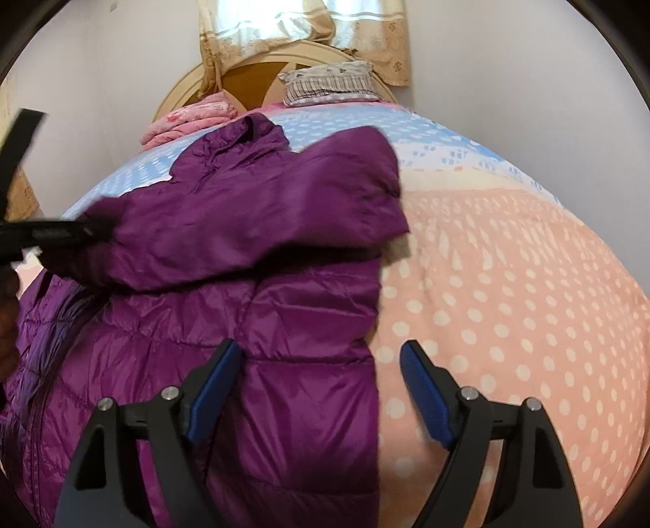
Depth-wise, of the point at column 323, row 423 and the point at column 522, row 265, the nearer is the point at column 323, row 423.
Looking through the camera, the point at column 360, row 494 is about 66 millimeters away.
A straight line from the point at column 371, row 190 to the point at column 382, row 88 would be 1611 millimeters long.
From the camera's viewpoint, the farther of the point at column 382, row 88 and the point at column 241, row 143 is the point at column 382, row 88.
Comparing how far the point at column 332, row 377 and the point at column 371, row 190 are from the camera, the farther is the point at column 371, row 190.
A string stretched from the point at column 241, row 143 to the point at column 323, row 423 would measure 455 millimeters.
